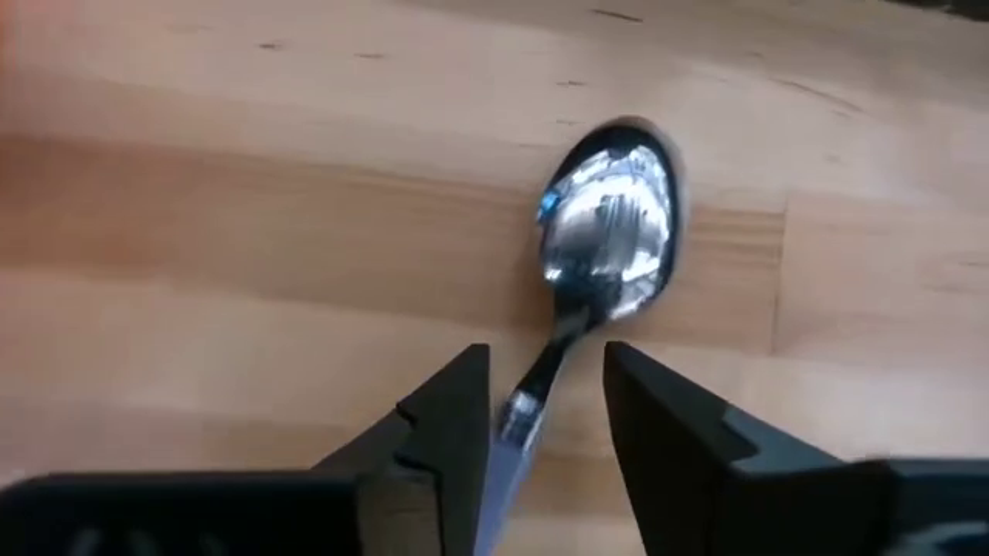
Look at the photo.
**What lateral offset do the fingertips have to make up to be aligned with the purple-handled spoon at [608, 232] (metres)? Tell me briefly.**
It's 0.014 metres right.

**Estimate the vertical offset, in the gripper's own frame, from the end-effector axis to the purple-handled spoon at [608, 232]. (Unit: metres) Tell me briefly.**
Roughly 0.025 metres up.

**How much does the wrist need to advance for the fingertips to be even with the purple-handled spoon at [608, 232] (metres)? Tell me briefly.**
Roughly 0.018 metres.

